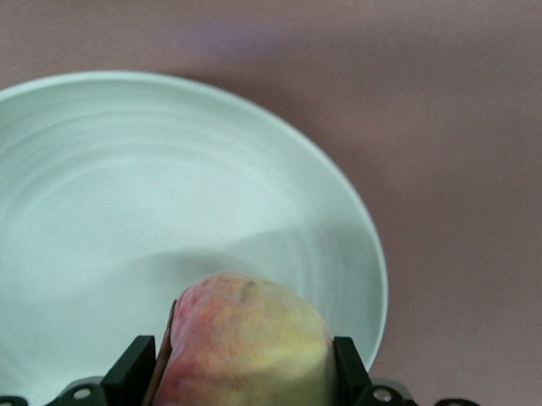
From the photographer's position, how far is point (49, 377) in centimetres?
19.9

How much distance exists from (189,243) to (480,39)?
0.160m

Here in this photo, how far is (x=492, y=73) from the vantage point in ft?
0.557

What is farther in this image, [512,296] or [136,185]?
[512,296]

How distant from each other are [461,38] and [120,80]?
0.142 m

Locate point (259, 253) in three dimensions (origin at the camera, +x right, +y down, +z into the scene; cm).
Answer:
(-0.6, 2.5, 18.8)

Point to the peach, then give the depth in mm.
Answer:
(244, 360), 115 mm

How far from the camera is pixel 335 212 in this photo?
0.174m

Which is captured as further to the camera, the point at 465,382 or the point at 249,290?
the point at 465,382

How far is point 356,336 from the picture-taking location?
19.2 cm

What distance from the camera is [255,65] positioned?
16.1cm

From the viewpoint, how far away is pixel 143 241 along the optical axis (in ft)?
0.595

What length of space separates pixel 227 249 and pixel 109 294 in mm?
65

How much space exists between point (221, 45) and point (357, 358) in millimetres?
133

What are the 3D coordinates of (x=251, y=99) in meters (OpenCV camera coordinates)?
(-0.008, -0.045, 0.167)

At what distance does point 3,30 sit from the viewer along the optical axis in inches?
5.84

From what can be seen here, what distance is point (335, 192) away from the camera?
6.63 inches

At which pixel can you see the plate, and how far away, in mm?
[104,213], 175 mm

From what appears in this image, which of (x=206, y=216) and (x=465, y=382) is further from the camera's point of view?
(x=465, y=382)
